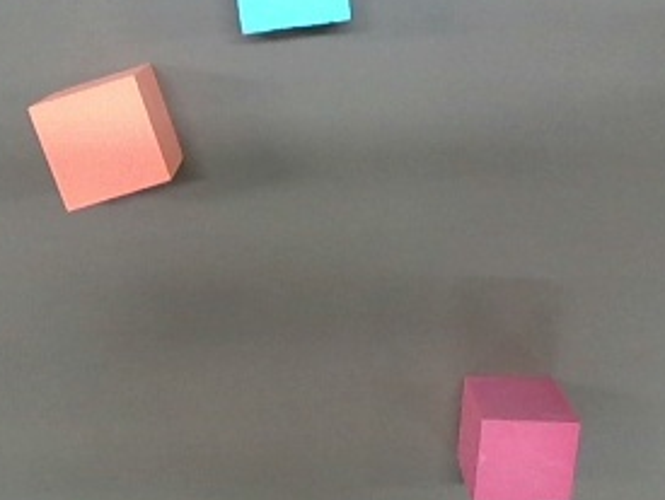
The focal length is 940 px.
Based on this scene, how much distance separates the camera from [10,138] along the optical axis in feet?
1.808

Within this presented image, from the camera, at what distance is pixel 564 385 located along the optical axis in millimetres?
614

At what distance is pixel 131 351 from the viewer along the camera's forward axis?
1.956 ft

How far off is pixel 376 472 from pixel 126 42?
0.318 m

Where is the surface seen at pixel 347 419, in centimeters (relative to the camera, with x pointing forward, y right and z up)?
(61.6, 0.9, -10.8)

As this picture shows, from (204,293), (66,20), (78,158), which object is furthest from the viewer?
(204,293)

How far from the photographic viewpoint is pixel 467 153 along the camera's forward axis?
0.564m

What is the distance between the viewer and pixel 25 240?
57.1cm

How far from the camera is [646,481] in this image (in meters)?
0.638

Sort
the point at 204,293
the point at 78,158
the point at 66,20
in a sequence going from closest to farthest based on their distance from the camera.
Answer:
the point at 78,158, the point at 66,20, the point at 204,293

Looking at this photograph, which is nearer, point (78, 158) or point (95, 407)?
point (78, 158)

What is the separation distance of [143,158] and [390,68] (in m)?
0.155

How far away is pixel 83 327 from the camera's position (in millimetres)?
590

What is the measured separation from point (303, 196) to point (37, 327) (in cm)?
18.7

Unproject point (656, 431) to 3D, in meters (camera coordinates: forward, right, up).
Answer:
(0.627, 0.212, -0.118)

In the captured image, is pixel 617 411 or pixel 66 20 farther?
pixel 617 411

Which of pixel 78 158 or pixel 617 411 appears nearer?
pixel 78 158

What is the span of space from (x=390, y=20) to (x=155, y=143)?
0.155 m

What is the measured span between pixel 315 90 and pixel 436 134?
77mm

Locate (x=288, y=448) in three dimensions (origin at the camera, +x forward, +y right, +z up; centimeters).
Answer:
(62.1, -2.9, -12.7)

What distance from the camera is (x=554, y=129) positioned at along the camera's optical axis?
561mm

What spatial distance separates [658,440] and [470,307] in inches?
6.27

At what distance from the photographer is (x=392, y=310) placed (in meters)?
0.594
